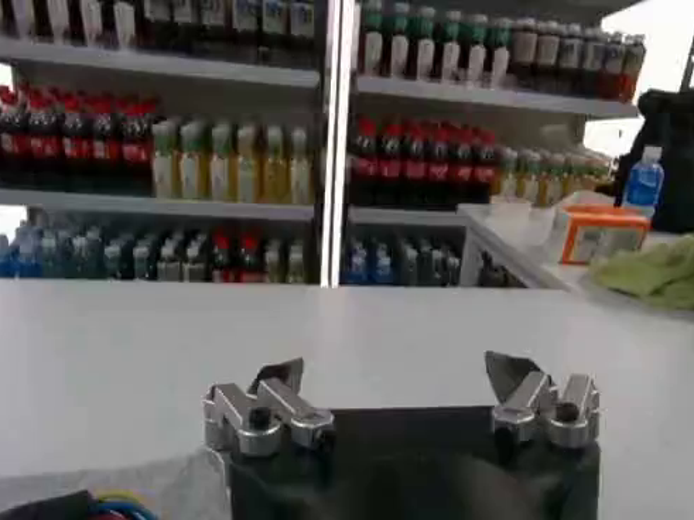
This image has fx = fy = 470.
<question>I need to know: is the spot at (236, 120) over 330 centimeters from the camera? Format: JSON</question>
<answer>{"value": false}</answer>
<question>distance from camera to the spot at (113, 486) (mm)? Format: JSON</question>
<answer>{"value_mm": 344}</answer>
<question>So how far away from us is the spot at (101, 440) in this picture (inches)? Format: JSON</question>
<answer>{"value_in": 15.5}</answer>
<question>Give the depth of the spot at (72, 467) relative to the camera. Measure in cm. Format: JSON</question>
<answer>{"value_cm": 36.1}</answer>
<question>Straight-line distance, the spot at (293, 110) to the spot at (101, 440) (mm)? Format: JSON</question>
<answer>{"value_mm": 1128}</answer>
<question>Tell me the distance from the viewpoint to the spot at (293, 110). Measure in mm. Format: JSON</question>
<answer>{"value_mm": 1364}</answer>
